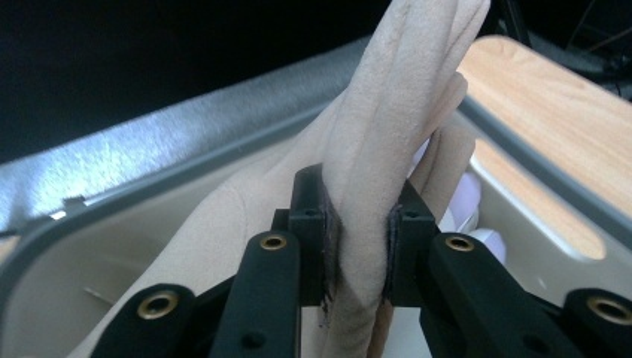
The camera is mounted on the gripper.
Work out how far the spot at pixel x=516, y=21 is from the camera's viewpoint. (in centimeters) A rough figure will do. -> roughly 110 cm
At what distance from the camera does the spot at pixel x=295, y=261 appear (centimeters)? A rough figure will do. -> roughly 7 cm
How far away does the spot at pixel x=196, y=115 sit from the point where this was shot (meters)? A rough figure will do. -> roughly 1.25 m
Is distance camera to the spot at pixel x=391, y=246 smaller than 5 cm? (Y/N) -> N
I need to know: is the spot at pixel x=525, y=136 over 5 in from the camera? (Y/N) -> Y
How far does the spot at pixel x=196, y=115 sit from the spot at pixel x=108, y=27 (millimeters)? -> roughly 407 mm
